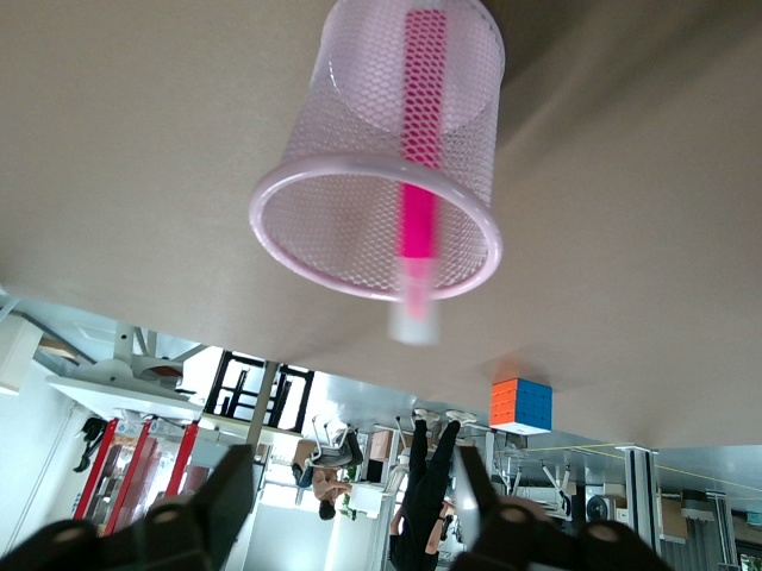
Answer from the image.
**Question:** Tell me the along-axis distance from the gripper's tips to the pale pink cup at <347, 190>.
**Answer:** 50 mm

